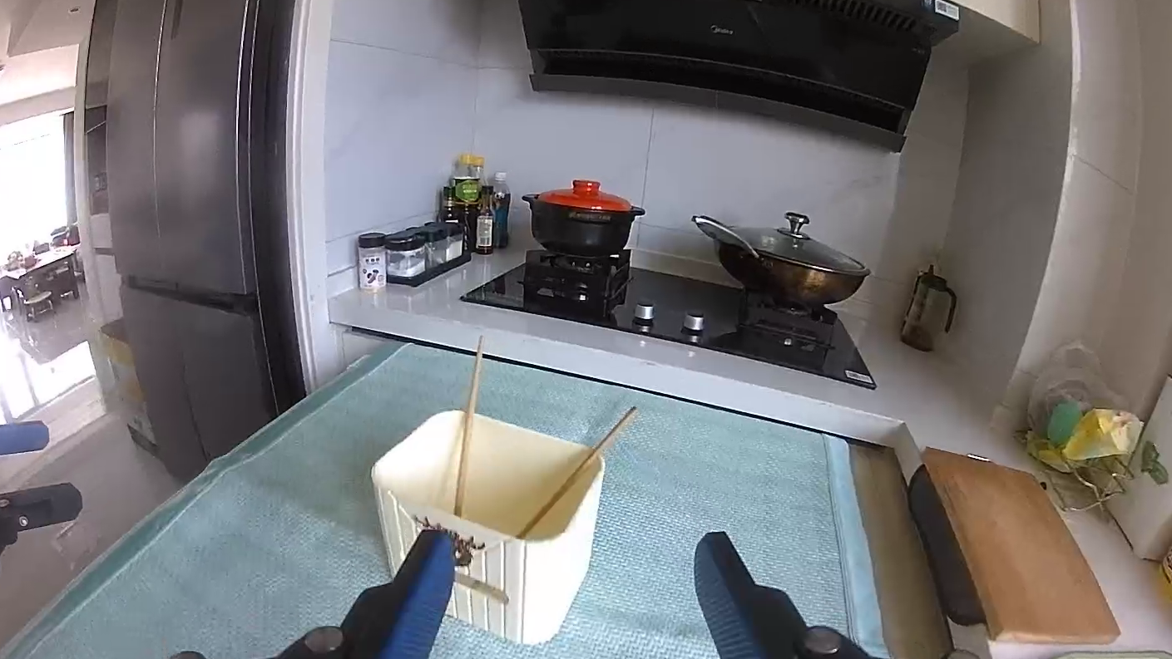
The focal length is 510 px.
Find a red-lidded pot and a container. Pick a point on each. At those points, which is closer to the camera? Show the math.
Red-lidded pot: pixel (577, 219), depth ≈ 94.7 cm
Container: pixel (517, 467), depth ≈ 45.8 cm
Comparison: 45.8 < 94.7
Answer: container
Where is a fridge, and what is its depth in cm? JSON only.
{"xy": [194, 197], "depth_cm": 84.8}
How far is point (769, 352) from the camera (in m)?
0.841
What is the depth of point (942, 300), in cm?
92.2
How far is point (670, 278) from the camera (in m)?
1.177
